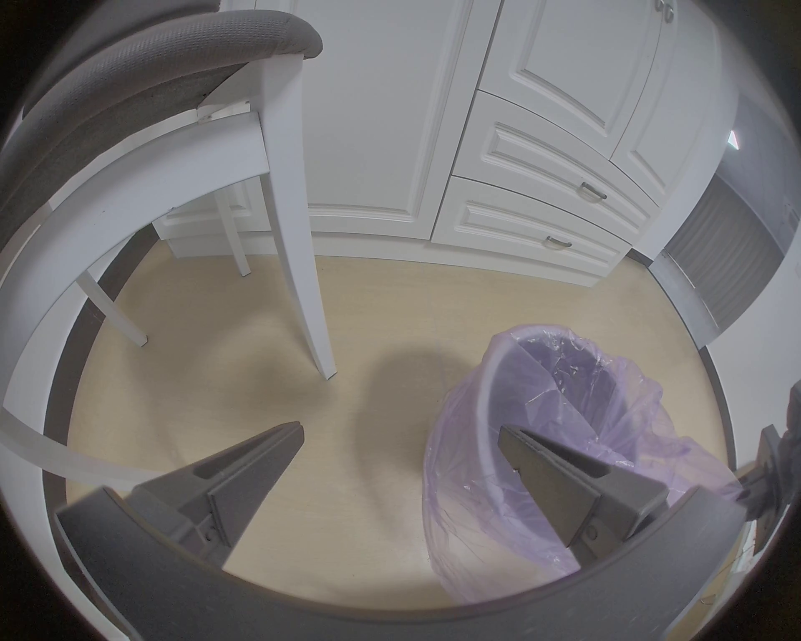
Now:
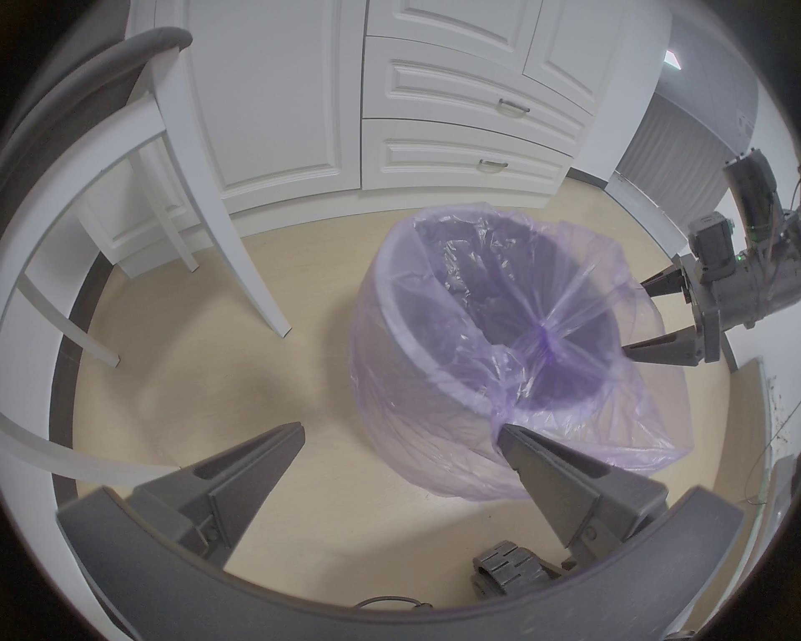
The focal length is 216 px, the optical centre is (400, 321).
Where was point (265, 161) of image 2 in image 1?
[344, 190]
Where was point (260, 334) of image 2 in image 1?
[304, 367]
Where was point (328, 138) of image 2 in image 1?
[412, 185]
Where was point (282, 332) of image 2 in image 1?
[326, 373]
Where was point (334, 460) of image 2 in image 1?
[352, 510]
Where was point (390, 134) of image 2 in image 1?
[473, 196]
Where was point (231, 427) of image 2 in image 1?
hidden
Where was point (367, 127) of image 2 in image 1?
[453, 185]
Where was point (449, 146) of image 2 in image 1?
[523, 219]
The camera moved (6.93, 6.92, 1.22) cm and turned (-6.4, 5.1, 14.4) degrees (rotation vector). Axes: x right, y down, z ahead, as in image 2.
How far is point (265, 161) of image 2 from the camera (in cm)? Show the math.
Same point in image 1: (344, 190)
Lens distortion: too large to triangulate
Depth ≈ 36.1 cm
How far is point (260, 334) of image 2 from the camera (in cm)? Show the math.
Same point in image 1: (304, 367)
Lens distortion: too large to triangulate
Depth ≈ 36.6 cm
